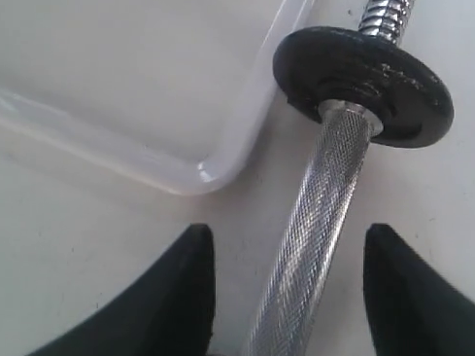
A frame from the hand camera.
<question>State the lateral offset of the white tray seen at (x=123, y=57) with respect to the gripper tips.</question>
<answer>9.6 cm to the left.</answer>
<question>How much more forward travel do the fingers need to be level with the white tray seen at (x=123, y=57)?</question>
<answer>Approximately 17.9 cm.</answer>
